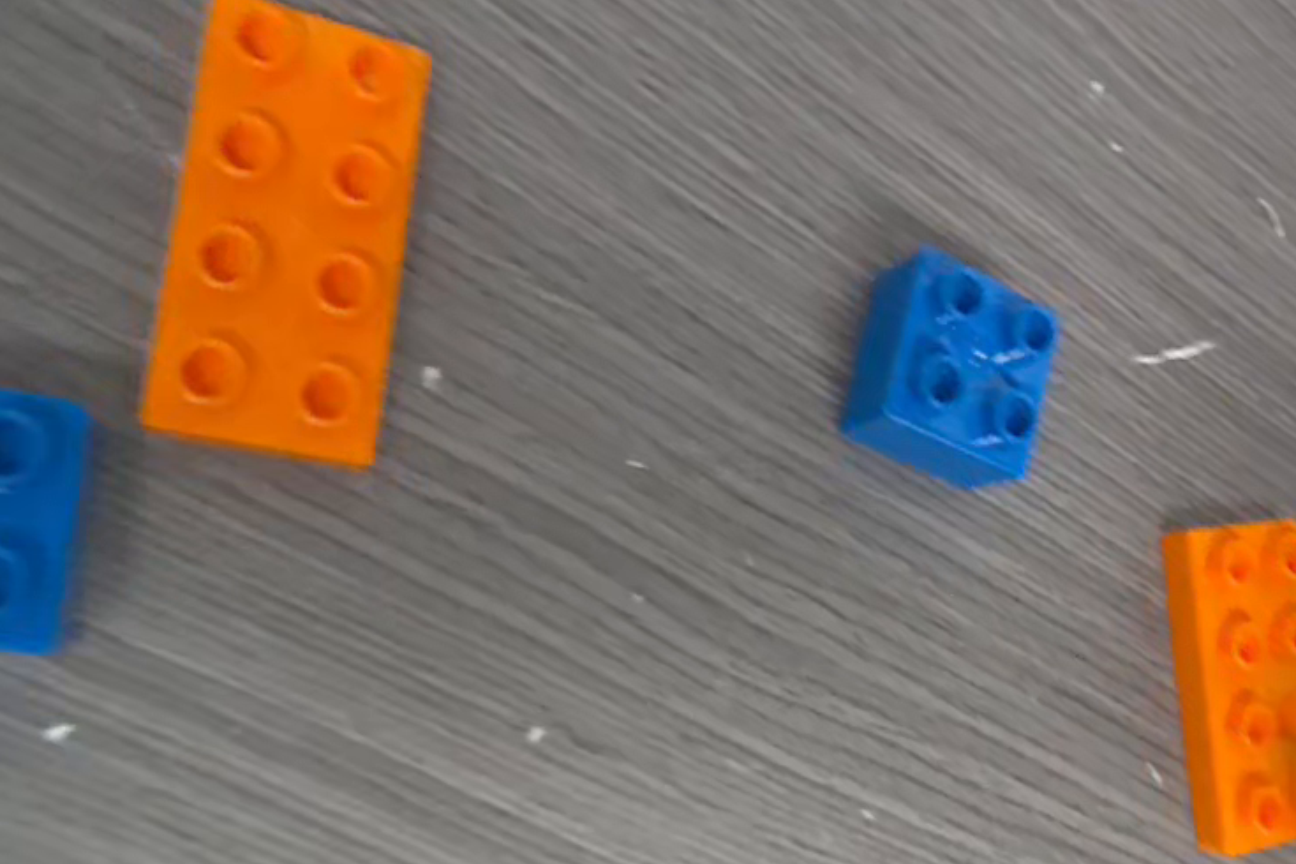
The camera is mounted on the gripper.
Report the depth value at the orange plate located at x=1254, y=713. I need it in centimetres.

about 25 centimetres

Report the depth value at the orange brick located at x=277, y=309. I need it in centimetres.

about 18 centimetres

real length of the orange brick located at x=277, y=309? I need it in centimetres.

about 6 centimetres

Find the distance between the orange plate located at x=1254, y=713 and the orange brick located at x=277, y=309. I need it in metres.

about 0.20 metres

